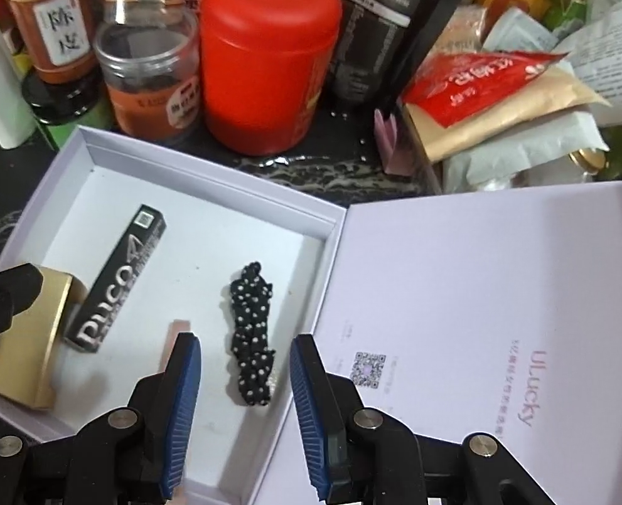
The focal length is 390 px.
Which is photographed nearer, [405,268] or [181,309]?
[405,268]

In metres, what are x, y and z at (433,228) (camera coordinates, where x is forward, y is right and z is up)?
(0.221, 0.073, 0.014)

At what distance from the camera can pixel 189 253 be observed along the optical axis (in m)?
0.291

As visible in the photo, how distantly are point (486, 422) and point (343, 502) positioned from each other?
0.113 m

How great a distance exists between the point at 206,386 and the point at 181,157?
0.169 m

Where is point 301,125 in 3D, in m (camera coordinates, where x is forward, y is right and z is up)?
(0.319, -0.006, 0.109)

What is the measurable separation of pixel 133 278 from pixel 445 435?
0.760 ft

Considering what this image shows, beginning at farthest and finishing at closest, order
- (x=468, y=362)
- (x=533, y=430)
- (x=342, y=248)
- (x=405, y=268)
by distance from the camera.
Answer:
(x=342, y=248), (x=405, y=268), (x=468, y=362), (x=533, y=430)

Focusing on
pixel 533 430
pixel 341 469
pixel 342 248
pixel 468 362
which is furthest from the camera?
pixel 342 248

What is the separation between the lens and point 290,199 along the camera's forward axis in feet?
0.910

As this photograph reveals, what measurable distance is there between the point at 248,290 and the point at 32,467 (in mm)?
215

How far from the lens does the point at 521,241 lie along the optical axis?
18.4 cm

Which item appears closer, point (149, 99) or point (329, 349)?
point (329, 349)

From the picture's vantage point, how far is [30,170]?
28.7 cm

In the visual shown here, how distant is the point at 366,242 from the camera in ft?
0.803

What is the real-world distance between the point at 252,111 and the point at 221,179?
59 millimetres

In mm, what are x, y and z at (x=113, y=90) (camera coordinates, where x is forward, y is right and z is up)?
(253, -150, 128)

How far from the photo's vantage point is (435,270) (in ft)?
0.678

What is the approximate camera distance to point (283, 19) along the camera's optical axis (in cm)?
20.9

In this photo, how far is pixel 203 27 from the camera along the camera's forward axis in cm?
23.2

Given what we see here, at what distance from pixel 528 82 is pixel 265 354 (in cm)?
29.2

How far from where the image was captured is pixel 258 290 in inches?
10.64

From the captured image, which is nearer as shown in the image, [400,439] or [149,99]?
[400,439]
